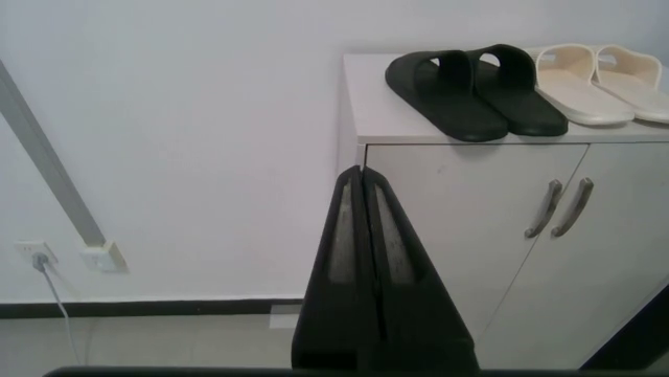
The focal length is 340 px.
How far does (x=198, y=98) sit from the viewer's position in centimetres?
59.4

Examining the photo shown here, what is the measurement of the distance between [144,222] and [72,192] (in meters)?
0.149

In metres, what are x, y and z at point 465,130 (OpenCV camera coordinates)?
(0.128, -0.061, 0.324)

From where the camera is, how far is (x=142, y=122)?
613 millimetres

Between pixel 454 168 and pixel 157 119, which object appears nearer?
pixel 454 168

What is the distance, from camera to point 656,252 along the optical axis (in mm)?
490

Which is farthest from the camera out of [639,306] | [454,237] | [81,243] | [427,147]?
[81,243]

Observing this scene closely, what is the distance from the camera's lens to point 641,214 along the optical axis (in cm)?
43.6

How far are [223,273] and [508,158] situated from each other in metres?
0.744

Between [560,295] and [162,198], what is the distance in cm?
77.0

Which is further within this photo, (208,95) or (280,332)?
(280,332)

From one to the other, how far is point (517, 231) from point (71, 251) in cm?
94.7

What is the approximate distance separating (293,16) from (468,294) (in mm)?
514

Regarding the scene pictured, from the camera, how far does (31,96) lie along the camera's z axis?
577 mm

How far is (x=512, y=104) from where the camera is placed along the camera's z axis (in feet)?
1.222

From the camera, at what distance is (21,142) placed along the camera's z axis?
61.0cm

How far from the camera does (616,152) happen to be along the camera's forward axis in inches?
14.59

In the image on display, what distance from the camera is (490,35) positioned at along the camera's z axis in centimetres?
56.4

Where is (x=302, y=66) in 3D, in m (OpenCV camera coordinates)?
(-0.050, -0.214, 0.571)

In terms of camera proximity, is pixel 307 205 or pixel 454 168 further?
pixel 307 205

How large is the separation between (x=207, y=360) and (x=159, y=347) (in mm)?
160

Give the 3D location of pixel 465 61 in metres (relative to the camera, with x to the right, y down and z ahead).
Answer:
(0.157, -0.156, 0.396)

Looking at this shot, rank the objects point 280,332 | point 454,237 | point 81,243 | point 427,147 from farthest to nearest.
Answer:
1. point 280,332
2. point 81,243
3. point 454,237
4. point 427,147
